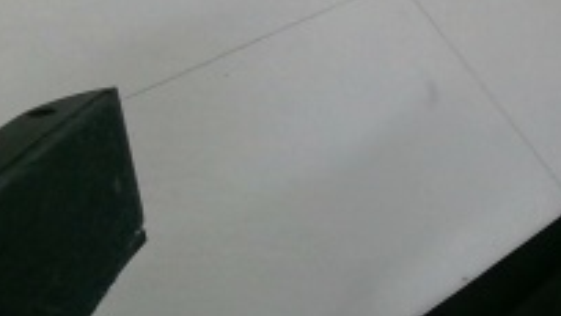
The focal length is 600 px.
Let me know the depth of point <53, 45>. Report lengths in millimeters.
About 206 mm
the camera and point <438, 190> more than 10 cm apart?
Yes
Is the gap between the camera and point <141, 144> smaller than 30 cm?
Yes
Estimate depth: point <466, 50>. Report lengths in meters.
About 0.214 m
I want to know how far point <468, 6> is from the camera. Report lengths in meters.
About 0.223 m
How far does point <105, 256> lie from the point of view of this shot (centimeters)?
About 8.6 cm
